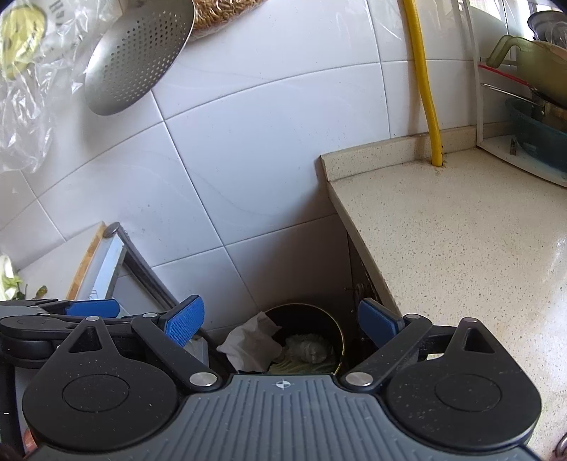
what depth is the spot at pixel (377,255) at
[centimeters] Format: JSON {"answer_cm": 26.8}
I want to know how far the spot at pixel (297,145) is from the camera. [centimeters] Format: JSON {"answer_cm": 38.0}
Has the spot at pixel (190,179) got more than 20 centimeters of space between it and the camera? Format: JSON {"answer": true}
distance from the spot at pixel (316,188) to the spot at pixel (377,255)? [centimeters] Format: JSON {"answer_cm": 19.5}
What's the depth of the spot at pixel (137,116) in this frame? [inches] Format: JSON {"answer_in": 12.3}
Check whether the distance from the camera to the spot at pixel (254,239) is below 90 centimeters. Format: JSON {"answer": true}
